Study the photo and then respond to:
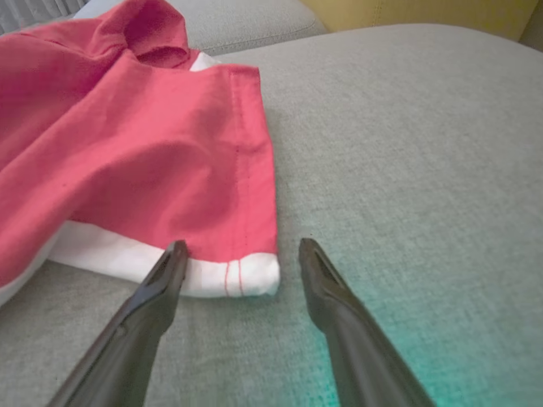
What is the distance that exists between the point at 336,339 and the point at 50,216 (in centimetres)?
11.2

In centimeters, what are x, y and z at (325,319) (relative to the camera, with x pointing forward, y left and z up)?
(7.8, -1.5, -3.3)

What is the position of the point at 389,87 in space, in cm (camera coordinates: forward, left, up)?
(21.0, -8.1, 8.0)

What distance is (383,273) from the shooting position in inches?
4.25

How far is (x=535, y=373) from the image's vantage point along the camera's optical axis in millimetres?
87

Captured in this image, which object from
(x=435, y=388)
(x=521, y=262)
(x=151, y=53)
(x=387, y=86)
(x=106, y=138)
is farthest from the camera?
(x=387, y=86)

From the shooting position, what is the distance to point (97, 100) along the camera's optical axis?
14.6 centimetres

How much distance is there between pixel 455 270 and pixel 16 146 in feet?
0.69

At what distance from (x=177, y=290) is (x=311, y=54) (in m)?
0.26

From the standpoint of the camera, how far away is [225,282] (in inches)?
3.83

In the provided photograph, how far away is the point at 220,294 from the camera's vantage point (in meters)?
0.10

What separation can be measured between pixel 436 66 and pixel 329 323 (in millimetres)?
239

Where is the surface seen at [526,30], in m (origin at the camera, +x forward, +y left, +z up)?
(0.510, -0.424, 0.288)

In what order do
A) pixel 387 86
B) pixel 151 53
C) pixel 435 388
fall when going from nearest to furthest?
pixel 435 388 → pixel 151 53 → pixel 387 86

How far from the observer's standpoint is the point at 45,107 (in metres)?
0.15

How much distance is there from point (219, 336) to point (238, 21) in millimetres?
512

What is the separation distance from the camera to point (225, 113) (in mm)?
152

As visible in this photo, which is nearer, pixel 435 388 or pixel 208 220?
pixel 435 388

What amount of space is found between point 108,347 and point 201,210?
0.211ft

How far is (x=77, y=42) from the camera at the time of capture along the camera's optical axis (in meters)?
0.17

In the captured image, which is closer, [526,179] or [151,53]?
[526,179]

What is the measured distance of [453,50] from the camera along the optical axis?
0.27 meters

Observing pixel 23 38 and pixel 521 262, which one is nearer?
pixel 521 262
